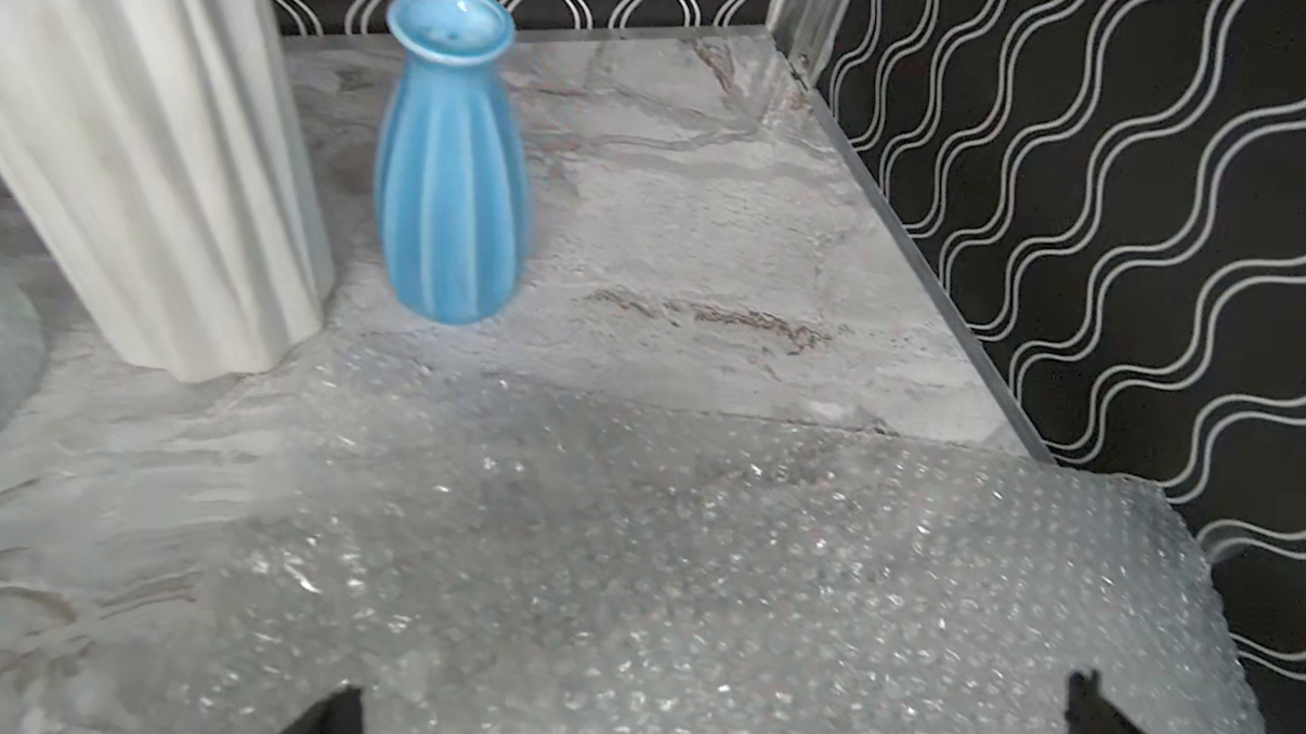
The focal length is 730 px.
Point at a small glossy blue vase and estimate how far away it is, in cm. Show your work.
Pixel: (447, 189)
Endpoints: (375, 161), (522, 148)
Apparent size = sqrt((522 - 375)^2 + (161 - 148)^2) = 148 px
Physical size ≈ 5.1 cm
Depth = focal length * physical size / apparent size = 730 * 5.1 / 148 = 25.2 cm
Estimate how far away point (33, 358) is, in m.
0.266
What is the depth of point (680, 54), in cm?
48.0
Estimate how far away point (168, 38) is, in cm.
18.4
